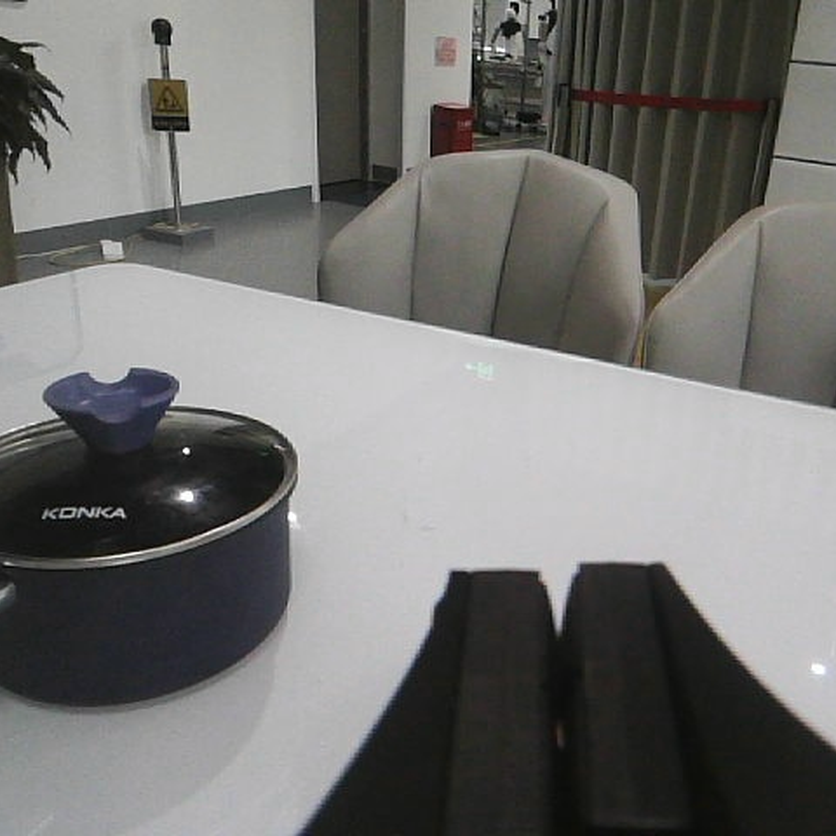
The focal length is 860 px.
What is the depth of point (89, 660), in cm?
39.8
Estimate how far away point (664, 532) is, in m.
0.620
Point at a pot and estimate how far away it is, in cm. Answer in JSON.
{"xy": [138, 575], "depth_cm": 38.5}
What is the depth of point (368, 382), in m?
0.834
